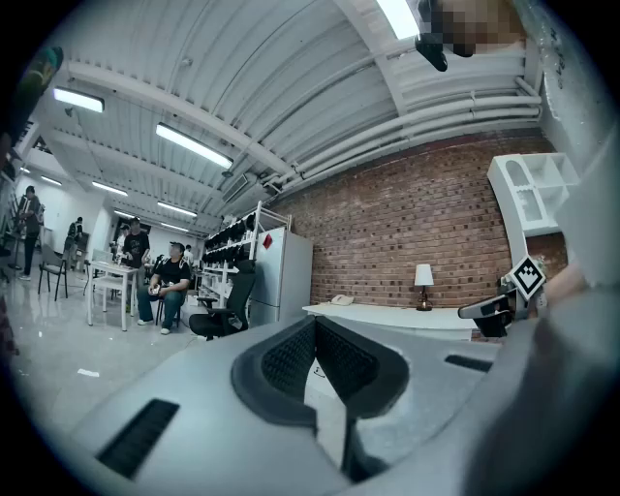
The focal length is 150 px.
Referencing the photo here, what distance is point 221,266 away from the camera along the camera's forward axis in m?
2.513

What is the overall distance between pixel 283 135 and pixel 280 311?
231.3 cm

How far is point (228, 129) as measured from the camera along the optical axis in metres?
1.504

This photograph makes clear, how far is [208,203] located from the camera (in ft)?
12.242

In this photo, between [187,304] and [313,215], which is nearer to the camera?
[313,215]

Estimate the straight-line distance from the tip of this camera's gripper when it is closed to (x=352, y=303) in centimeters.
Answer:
153.6

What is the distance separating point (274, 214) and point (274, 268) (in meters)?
1.007

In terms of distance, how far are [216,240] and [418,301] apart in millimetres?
3579

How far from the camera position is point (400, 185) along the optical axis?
4.709 ft

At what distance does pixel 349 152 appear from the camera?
164.0 cm

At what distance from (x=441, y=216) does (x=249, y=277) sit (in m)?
2.048

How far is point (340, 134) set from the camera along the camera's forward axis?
5.777 ft

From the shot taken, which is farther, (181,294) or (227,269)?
(227,269)

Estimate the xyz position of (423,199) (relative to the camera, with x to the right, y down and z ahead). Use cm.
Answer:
(114.6, -47.6, 125.3)

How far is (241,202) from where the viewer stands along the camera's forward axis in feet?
10.337

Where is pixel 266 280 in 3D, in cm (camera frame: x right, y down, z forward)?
(-49.5, 38.7, 154.5)

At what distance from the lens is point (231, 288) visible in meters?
2.153

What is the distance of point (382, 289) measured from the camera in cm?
135.1

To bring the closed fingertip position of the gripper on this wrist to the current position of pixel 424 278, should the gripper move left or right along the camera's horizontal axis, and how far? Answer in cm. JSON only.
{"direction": "right", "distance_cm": 92.1}

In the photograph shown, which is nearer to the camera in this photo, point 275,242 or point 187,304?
point 275,242

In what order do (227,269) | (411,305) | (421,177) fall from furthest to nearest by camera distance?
(227,269), (421,177), (411,305)

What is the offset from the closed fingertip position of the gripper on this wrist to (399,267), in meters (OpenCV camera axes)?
(0.843, 0.166, 1.183)

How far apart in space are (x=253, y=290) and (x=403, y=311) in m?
1.601

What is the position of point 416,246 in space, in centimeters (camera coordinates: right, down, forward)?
(99.7, 1.2, 123.4)

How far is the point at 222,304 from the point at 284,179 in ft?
7.651

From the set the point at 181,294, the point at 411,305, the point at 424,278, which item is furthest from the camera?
the point at 181,294

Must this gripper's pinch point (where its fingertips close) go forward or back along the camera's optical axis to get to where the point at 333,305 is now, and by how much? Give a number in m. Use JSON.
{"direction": "forward", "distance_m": 1.240}
